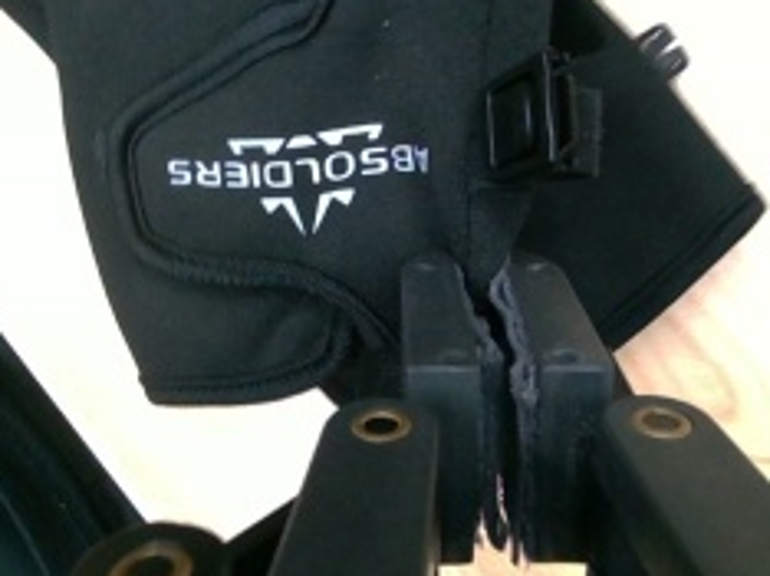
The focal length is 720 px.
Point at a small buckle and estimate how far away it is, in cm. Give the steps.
Position in the image: (544, 146)
Endpoints: (542, 54), (542, 176)
Span in pixels = 176 − 54 = 122 px
Real span ≈ 1.4 cm
Distance = focal length × real span ÷ span in pixels = 720 × 1.4 ÷ 122 = 8.3 cm
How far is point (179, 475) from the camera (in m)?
0.16
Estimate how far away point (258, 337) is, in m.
0.12
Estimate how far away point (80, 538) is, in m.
0.20
